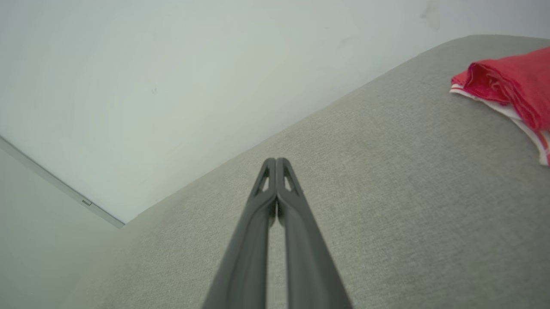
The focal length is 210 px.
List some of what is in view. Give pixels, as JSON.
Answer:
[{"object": "garment", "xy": [511, 79]}]

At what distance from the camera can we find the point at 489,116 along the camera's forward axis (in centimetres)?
21.1

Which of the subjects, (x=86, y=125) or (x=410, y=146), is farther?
(x=86, y=125)

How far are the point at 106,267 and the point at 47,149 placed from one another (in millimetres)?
668

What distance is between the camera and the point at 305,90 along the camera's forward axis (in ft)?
2.051

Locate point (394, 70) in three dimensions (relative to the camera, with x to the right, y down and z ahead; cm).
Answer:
(24.3, -16.5, 41.6)

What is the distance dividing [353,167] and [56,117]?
1.006m

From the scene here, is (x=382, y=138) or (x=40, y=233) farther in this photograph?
(x=40, y=233)

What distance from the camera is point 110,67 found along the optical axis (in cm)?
62.1

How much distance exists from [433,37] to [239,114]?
57.5cm

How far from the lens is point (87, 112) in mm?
706

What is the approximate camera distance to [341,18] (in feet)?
1.718

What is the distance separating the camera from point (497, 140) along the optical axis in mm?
189

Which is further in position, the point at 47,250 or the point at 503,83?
the point at 47,250

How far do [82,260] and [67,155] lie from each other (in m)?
0.443

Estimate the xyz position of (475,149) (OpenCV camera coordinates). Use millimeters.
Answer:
(195, -3, 195)

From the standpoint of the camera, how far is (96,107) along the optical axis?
69.5 centimetres

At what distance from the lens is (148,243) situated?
1.410 ft
